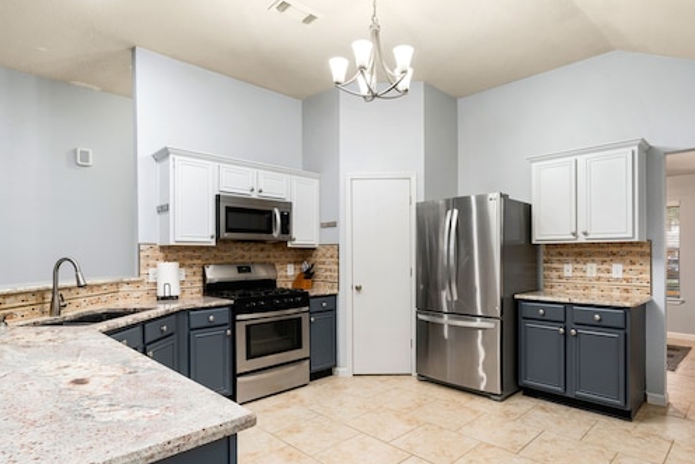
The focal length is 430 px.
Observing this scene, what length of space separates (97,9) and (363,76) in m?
2.05

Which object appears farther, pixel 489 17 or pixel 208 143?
pixel 208 143

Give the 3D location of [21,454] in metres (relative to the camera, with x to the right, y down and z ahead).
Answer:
(-0.65, 0.45, 0.88)

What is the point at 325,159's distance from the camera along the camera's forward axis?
15.2ft

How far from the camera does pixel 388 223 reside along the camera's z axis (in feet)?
14.2

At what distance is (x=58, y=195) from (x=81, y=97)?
104 cm

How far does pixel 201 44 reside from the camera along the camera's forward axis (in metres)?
3.73

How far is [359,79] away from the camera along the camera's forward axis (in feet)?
8.72

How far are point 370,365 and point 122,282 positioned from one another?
7.69 ft

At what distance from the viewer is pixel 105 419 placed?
1056mm

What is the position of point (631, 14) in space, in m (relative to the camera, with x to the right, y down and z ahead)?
(1.93, -1.47, 2.85)

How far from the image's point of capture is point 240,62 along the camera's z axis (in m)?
4.07

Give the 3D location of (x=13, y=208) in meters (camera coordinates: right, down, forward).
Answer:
(-3.07, -0.21, 4.20)

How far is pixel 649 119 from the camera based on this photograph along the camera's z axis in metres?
3.41

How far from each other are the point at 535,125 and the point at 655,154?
1.08 m

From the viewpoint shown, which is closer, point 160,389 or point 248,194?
point 160,389

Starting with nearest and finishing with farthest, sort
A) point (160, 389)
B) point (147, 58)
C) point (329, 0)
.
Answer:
point (160, 389) < point (329, 0) < point (147, 58)

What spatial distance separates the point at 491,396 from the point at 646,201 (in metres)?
2.05

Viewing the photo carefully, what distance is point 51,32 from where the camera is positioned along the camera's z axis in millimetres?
3580

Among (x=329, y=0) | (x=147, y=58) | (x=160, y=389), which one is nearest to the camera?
(x=160, y=389)

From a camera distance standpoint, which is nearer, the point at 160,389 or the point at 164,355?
the point at 160,389

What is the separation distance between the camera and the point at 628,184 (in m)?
3.19

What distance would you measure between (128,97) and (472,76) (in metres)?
3.70
